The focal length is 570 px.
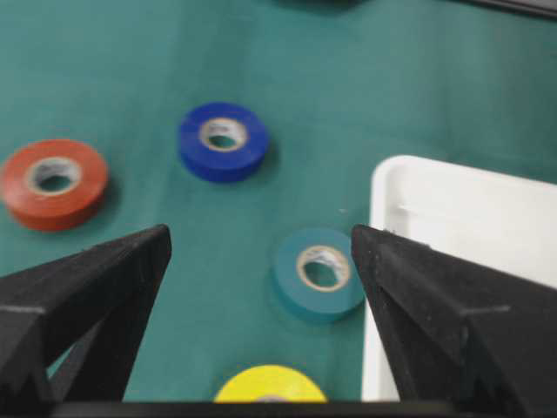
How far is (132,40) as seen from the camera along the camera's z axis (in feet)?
1.71

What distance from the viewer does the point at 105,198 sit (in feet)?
1.36

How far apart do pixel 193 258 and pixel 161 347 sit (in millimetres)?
69

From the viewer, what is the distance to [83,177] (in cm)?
40.7

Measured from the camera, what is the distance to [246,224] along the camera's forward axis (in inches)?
16.58

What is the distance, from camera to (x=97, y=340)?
0.405 ft

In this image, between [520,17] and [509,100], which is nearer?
[509,100]

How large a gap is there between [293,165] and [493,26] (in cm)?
32.8

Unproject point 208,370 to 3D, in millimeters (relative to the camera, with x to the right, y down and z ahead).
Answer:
(-42, 97, 353)

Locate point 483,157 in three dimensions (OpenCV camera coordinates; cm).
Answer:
(18.5, -5.2, 50.2)

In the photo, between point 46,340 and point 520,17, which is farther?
point 520,17

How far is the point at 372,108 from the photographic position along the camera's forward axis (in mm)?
517

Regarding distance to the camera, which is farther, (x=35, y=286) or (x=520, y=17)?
(x=520, y=17)

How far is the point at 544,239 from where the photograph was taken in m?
0.45

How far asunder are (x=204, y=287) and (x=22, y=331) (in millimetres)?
305

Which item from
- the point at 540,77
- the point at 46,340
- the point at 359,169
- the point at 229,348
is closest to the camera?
the point at 46,340

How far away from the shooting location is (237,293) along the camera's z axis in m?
0.39

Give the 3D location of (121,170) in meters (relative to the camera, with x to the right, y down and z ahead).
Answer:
(-0.118, -0.035, 0.433)

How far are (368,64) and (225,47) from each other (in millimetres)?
140

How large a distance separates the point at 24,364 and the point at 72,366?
0.04m

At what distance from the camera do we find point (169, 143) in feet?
1.50

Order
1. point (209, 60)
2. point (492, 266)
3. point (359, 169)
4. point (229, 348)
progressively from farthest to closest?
point (209, 60) → point (359, 169) → point (492, 266) → point (229, 348)
